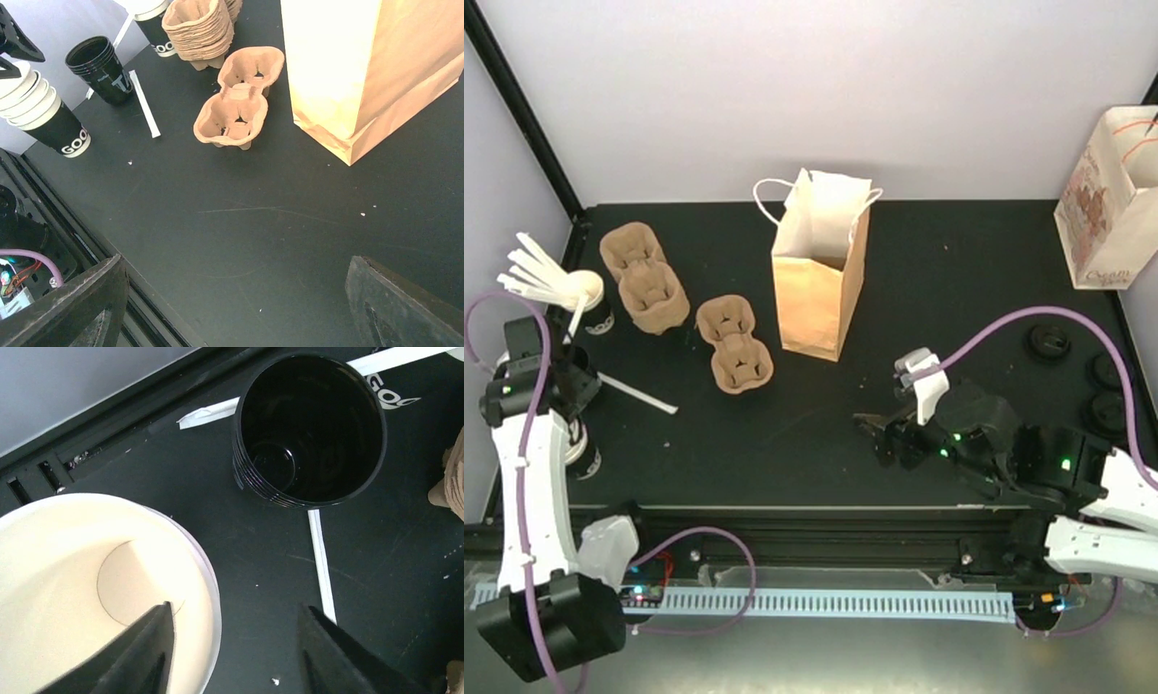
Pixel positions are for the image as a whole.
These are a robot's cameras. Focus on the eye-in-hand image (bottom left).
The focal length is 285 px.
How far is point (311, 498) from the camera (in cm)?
19.7
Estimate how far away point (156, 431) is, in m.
0.258
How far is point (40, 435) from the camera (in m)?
0.266
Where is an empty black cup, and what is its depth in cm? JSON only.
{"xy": [309, 427], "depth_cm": 21.5}
